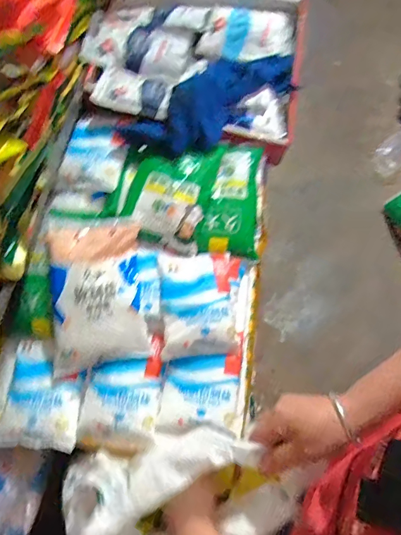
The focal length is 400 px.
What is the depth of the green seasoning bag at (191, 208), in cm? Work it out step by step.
Edges: (124, 201), (262, 201)
Real size ≈ 23.2 cm
Size in the image = 262 - 124 = 138 px
Distance from the camera = focal length × real size / size in the image = 400 × 23.2 / 138 = 67.2 cm
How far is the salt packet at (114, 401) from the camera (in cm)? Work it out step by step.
Edges: (119, 360), (119, 455)
Real size ≈ 13.9 cm
Size in the image = 455 - 360 = 95 px
Distance from the camera = focal length × real size / size in the image = 400 × 13.9 / 95 = 58.5 cm
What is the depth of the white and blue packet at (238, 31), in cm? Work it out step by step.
Edges: (199, 39), (293, 48)
Real size ≈ 17.9 cm
Size in the image = √((293 - 199)² + (48 - 39)²) = 94 px
Distance from the camera = focal length × real size / size in the image = 400 × 17.9 / 94 = 76.2 cm
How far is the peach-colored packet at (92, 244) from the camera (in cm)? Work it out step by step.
Edges: (45, 242), (139, 230)
Real size ≈ 14.7 cm
Size in the image = √((139 - 45)² + (242 - 230)²) = 95 px
Distance from the camera = focal length × real size / size in the image = 400 × 14.7 / 95 = 61.9 cm
